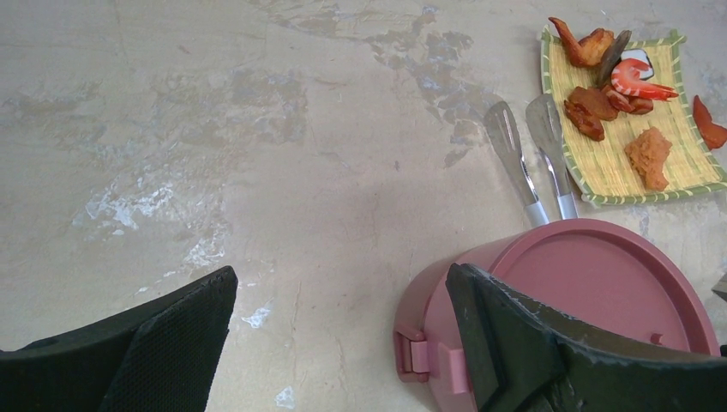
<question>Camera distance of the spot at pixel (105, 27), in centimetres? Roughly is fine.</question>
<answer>It's about 35 centimetres away.</answer>
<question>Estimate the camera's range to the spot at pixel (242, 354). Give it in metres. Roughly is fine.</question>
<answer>About 0.30 metres from the camera.</answer>
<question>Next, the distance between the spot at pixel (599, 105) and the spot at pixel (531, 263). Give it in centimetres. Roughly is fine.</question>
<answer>It's about 33 centimetres.</answer>
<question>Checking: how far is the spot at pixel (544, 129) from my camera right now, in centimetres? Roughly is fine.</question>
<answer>Somewhere near 41 centimetres.</answer>
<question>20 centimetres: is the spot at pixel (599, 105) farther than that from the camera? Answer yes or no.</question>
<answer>Yes</answer>
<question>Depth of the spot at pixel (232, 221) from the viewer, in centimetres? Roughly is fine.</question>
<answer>Depth: 33 centimetres.</answer>
